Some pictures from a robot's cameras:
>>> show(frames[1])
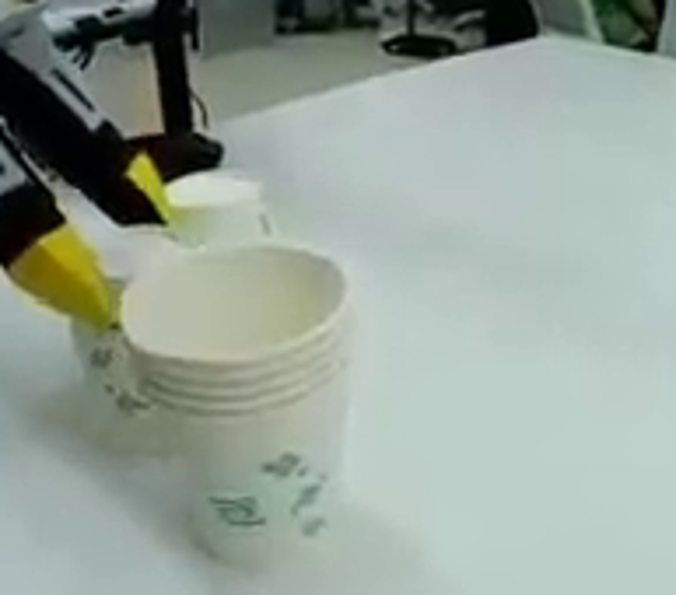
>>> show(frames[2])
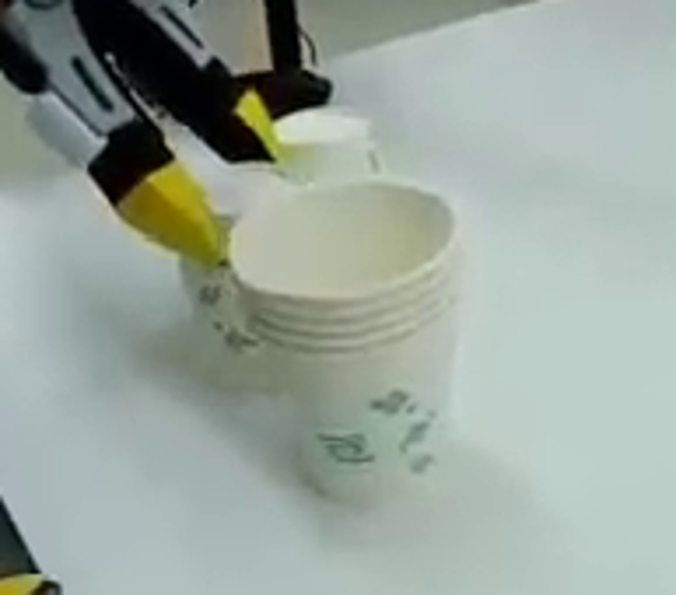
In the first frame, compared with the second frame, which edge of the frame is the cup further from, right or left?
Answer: right
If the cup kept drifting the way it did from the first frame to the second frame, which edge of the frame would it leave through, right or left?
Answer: right
